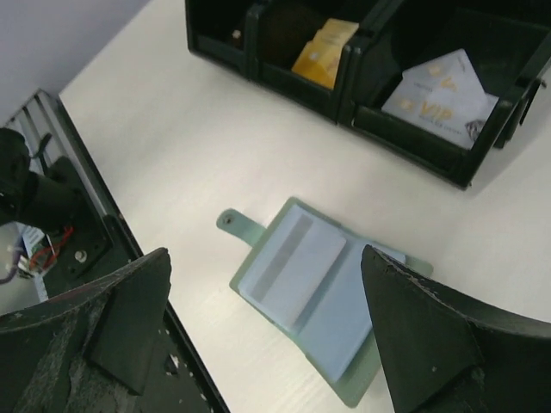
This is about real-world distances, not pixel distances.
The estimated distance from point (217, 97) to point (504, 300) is 0.358 metres.
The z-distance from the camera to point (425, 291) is 0.096 metres.
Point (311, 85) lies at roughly 0.308 metres from the camera.
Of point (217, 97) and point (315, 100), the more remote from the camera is point (217, 97).
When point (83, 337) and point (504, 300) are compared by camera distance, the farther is point (504, 300).
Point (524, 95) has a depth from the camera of 0.202 metres.
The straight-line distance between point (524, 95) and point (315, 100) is 0.160 metres.
